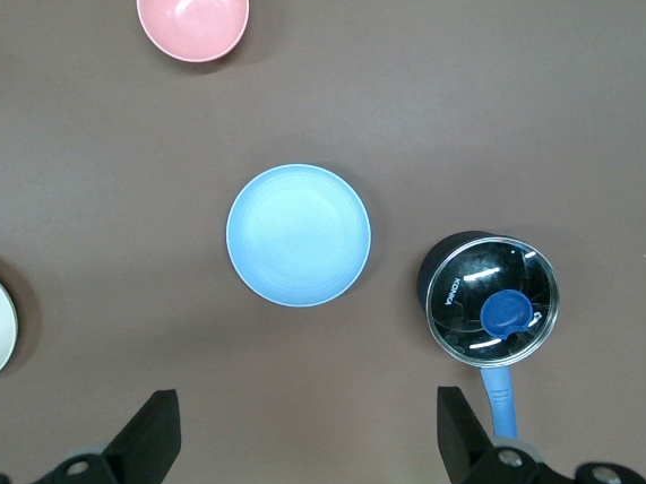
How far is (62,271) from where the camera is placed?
0.649 meters

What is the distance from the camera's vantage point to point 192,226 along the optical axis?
0.633 metres

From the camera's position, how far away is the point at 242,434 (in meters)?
0.683

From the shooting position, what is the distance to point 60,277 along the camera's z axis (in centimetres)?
65.0

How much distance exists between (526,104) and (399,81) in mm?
178

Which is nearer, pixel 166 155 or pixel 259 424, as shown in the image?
pixel 166 155

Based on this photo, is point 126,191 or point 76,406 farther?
point 76,406

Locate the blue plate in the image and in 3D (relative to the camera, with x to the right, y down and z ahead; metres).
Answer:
(298, 236), at (-0.035, -0.007, 0.626)

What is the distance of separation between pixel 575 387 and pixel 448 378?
196 mm

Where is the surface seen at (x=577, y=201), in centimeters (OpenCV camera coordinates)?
(36.3, -5.7, 60.8)

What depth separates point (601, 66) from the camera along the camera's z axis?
57.7 centimetres

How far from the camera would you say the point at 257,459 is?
2.263 feet

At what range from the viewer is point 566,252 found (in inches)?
24.45

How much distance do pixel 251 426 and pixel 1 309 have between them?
399 mm

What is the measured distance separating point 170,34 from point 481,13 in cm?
41.3

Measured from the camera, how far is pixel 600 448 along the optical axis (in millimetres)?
670

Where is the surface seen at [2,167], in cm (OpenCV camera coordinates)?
(-45.1, -10.5, 62.6)
